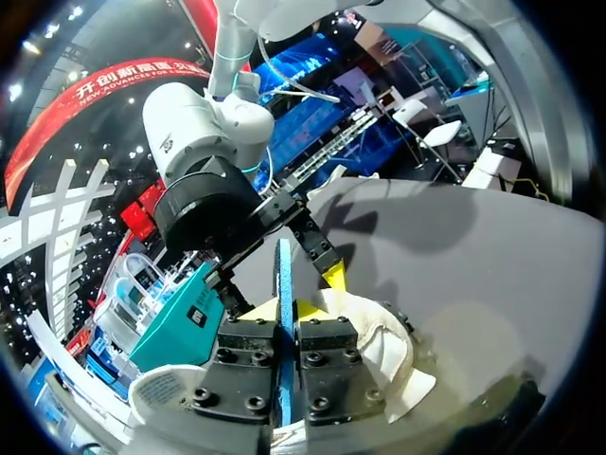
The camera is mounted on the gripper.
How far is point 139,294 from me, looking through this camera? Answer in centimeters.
417.1 cm.
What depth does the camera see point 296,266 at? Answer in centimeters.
46.7 cm.
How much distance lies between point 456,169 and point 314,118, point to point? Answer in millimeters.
1786 mm.
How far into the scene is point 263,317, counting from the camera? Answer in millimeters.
89 mm.
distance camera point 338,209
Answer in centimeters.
56.2 cm.
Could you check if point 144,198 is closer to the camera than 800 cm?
Yes.
